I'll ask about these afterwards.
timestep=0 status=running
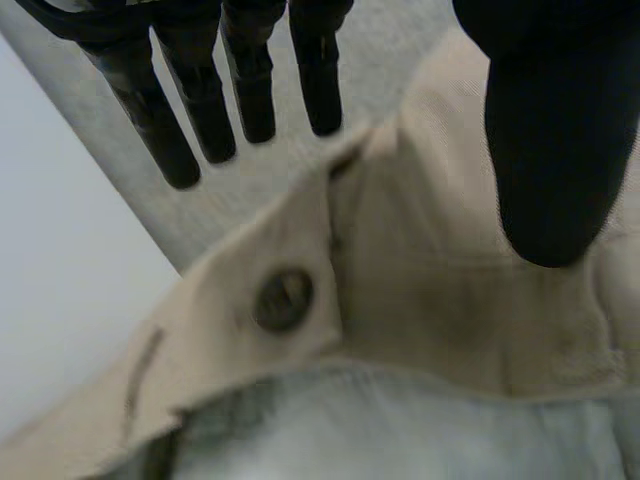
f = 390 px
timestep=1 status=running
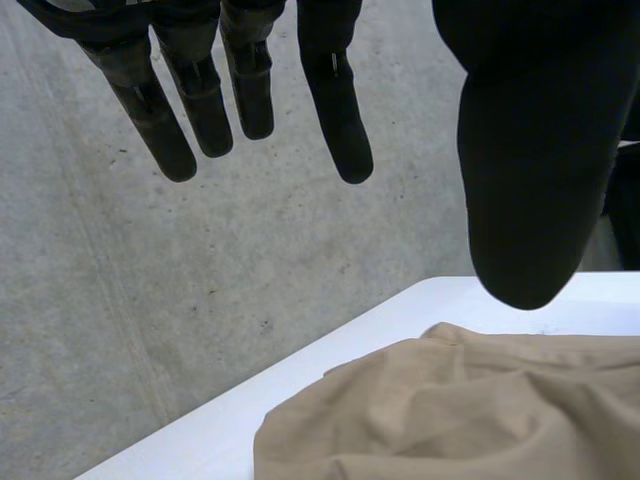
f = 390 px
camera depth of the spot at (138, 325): 0.602 metres
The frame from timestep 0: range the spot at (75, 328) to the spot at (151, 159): 0.259 metres
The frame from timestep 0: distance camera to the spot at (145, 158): 0.550 metres
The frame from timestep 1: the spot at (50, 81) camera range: 0.559 metres
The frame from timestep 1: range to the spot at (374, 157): 0.909 metres
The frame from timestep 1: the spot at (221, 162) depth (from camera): 0.696 metres
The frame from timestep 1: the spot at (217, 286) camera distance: 0.677 metres
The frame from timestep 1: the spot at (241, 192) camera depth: 0.715 metres
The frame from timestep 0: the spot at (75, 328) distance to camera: 0.543 metres
